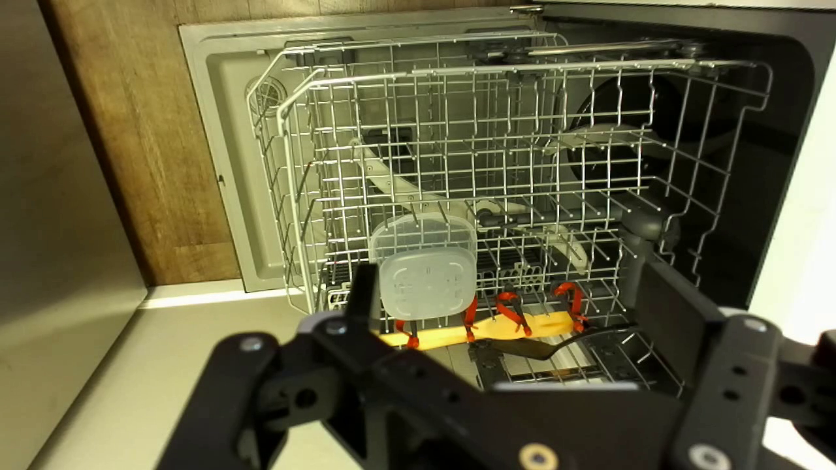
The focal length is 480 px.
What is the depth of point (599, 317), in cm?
79.9
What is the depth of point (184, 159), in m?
1.211
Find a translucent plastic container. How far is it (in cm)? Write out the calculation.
Position in the image: (422, 249)
Edge pixels: (423, 213), (423, 318)
Span in the image = 318 - 213 = 105 px
Physical span: about 15.6 cm
Depth = focal length * physical span / span in the image = 480 * 15.6 / 105 = 71.3 cm
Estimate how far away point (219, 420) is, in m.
0.086
